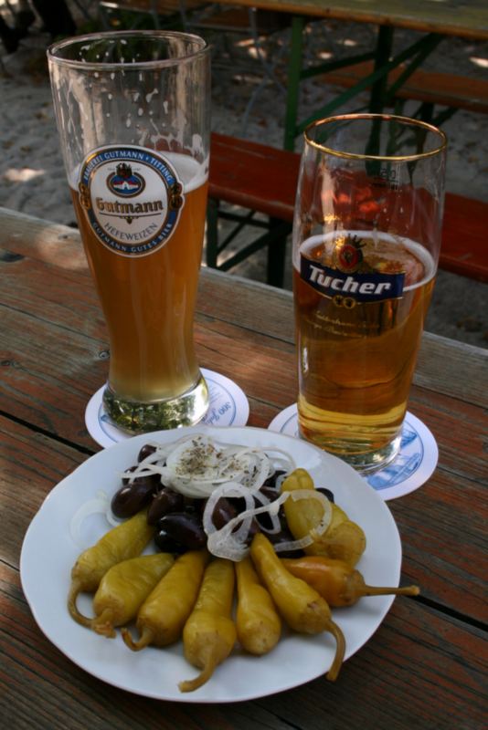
Measured end to end, the pilsner beer glass near (141, 206) is approximately 0.235 meters.
The physical width of the pilsner beer glass near (141, 206) comes out to 0.075 meters.
At its longest, the black olive near (185, 529) measures roughly 0.026 meters.
The distance separating the black olive near (185, 529) and the pickled yellow pepper near (296, 599) is roughly 0.073 meters.
